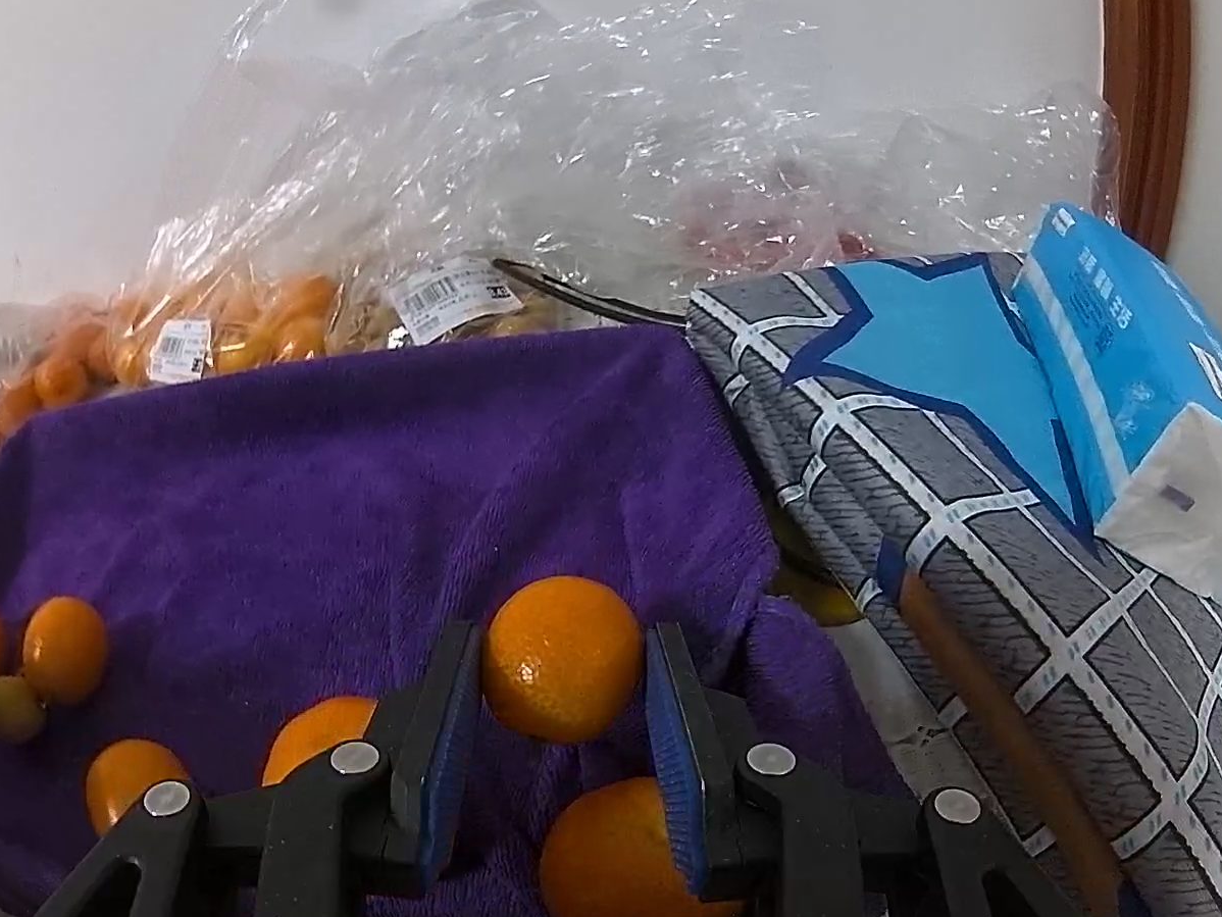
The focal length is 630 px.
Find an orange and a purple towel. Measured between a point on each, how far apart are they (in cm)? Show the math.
Orange: at (564, 644), depth ≈ 10.7 cm
Purple towel: at (275, 539), depth ≈ 20.5 cm
Gap in the image plane ≈ 10.2 cm
Depth gap = 20.5 - 10.7 = 9.8 cm
Straight-line distance = sqrt(gap in the image plane^2 + depth gap^2) = sqrt(10.2^2 + 9.8^2) = 14.1 cm
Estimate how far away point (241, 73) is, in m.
0.29
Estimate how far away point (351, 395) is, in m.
0.23
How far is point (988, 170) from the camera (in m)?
0.29
